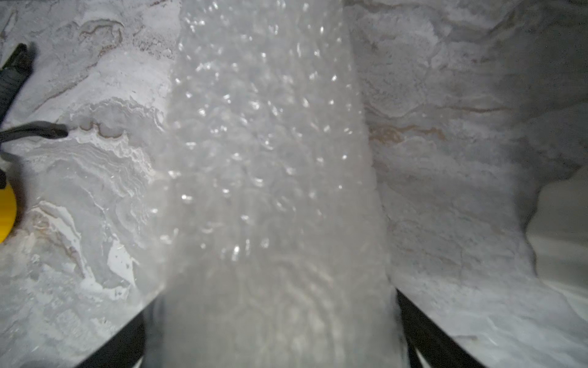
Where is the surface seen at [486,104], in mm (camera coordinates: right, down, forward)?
(126, -45, 129)

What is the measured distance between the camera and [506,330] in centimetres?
11.4

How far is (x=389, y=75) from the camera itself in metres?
0.142

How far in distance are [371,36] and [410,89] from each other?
1.78 inches

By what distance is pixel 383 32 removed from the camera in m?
0.146

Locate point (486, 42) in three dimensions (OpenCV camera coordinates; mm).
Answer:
(131, -84, 134)

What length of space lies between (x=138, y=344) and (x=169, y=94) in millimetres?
162

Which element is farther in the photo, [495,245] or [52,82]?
[52,82]

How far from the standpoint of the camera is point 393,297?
0.287 ft

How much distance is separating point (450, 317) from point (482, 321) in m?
0.016

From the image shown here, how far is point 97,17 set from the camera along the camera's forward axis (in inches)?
7.66

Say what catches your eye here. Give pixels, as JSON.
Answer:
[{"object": "roll", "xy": [264, 143]}]

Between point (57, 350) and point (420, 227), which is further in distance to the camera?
point (57, 350)

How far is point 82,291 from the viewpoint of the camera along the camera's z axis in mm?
163

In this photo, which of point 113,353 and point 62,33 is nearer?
point 113,353

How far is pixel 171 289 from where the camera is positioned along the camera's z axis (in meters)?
0.141

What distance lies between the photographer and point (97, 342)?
6.14 inches

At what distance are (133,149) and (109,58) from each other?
0.087 m
